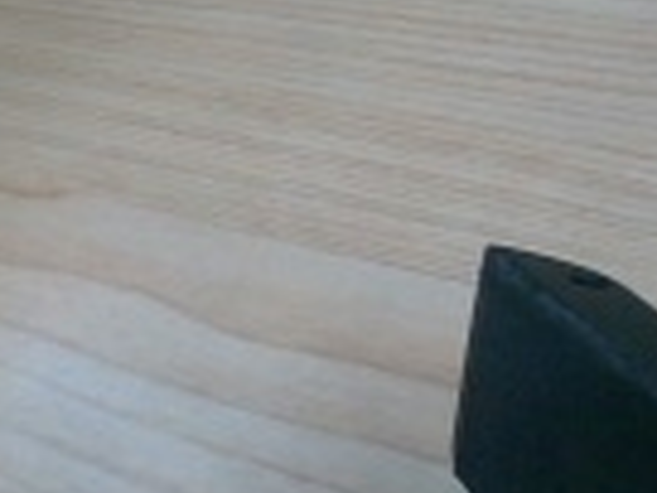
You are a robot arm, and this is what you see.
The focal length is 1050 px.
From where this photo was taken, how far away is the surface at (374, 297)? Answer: approximately 6.4in
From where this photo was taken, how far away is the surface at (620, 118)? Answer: approximately 7.4in
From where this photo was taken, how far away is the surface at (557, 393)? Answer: approximately 3.6in
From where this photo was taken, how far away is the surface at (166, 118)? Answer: approximately 7.5in
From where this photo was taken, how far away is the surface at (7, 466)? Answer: approximately 5.7in
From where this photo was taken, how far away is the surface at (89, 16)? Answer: approximately 8.4in
